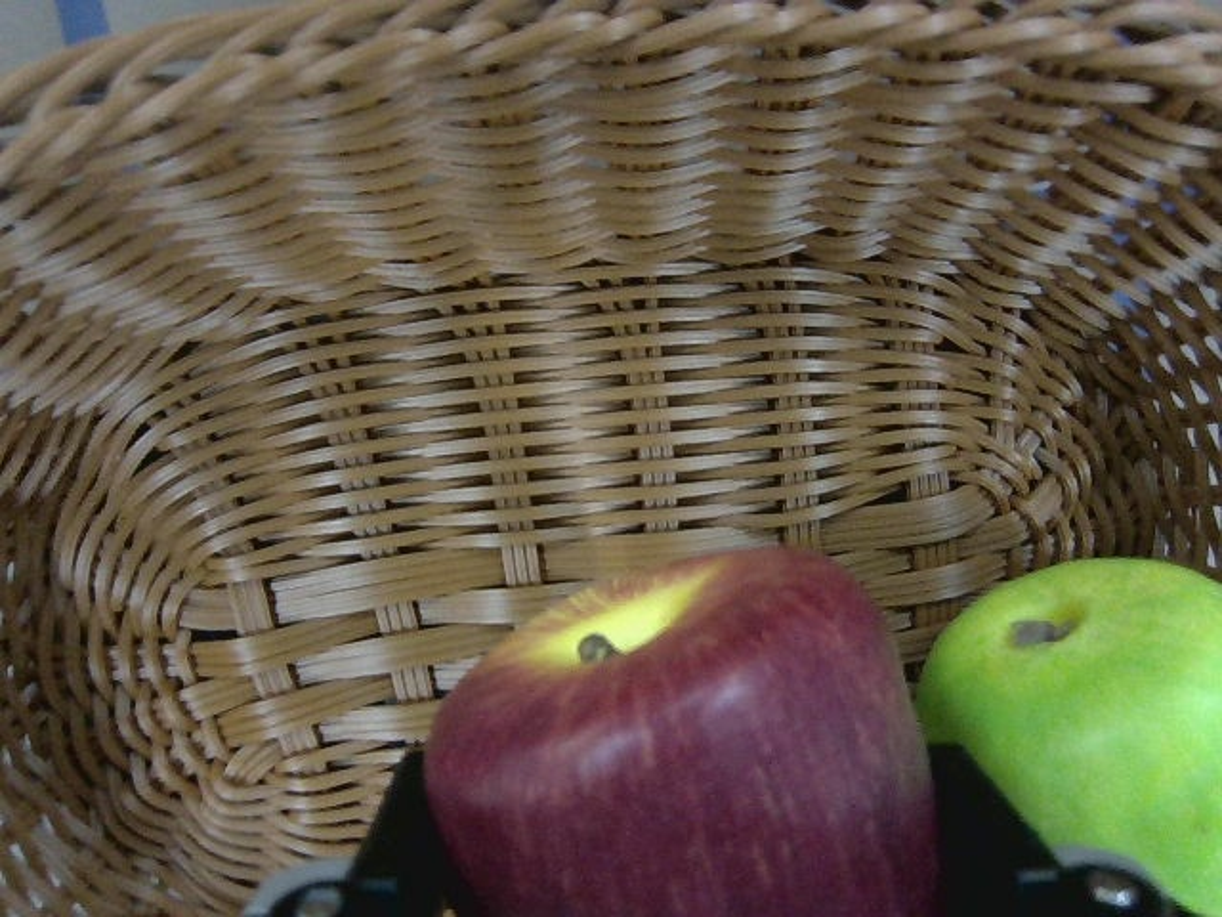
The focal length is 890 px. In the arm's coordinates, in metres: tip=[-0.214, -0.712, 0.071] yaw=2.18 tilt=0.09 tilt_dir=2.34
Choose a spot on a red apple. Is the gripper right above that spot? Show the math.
Red apple: at (671, 784)
Spot straight below the gripper: (680, 778)
Gap right in the image ≈ -0.008 m
Gap up in the image ≈ 0.019 m
Image right, in the arm's axes = (cos(yaw), sin(yaw)) = (cos(2.18), sin(2.18)) = (-0.572, 0.820)
Image up, in the arm's axes = (-sin(yaw), cos(yaw)) = (-0.820, -0.572)
Move = gap right * image right + gap up * image up = -0.008 * (-0.572, 0.820) + 0.019 * (-0.820, -0.572) = (-0.011, -0.017) m
Target = tip + move = (-0.214, -0.712) + (-0.011, -0.017) = (-0.225, -0.729) m
Length of the move = sqrt((-0.011)^2 + (-0.017)^2) = 0.02025 m
Lined up (within 0.02 m)? 0.02025 >= 0.02, so no
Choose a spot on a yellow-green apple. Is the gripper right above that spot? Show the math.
Yellow-green apple: at (1089, 709)
Spot straight below the gripper: (680, 778)
Gap right in the image ≈ 0.076 m
Gap up in the image ≈ 0.009 m
Image right, in the arm's axes = (cos(yaw), sin(yaw)) = (cos(2.18), sin(2.18)) = (-0.572, 0.820)
Image up, in the arm's axes = (-sin(yaw), cos(yaw)) = (-0.820, -0.572)
Move = gap right * image right + gap up * image up = 0.076 * (-0.572, 0.820) + 0.009 * (-0.820, -0.572) = (-0.051, 0.057) m
Target = tip + move = (-0.214, -0.712) + (-0.051, 0.057) = (-0.265, -0.655) m
Length of the move = sqrt((-0.051)^2 + 0.057^2) = 0.076 m
Lined up (within 0.02 m)? 0.076 >= 0.02, so no
